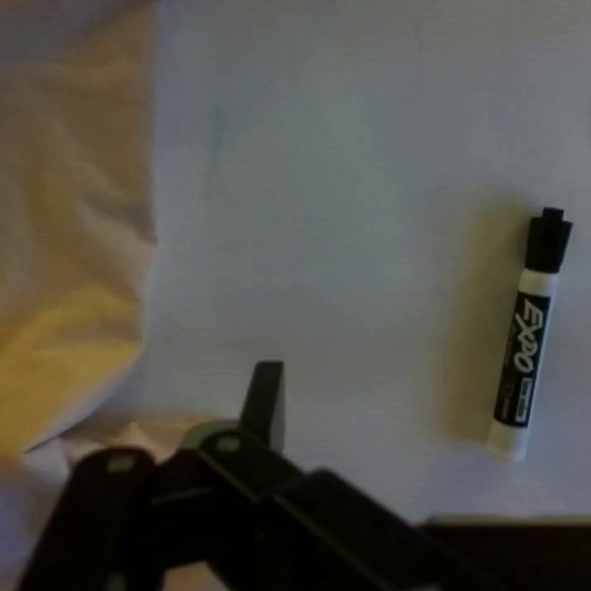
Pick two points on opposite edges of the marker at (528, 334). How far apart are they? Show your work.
Actual size: about 12.6 cm
Edge pixels: (503, 457), (554, 208)
Apparent size = sqrt((554 - 503)^2 + (457 - 208)^2) = 254 px
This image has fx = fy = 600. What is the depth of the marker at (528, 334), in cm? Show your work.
Distance from the camera = focal length * actual size / apparent size = 600 * 12.6 / 254 = 29.8 cm
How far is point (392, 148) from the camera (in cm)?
26.6
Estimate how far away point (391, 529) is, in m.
0.086
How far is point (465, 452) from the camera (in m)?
0.313
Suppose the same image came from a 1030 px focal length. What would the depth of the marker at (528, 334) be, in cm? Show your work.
Distance from the camera = focal length * actual size / apparent size = 1030 * 12.6 / 254 = 51.1 cm
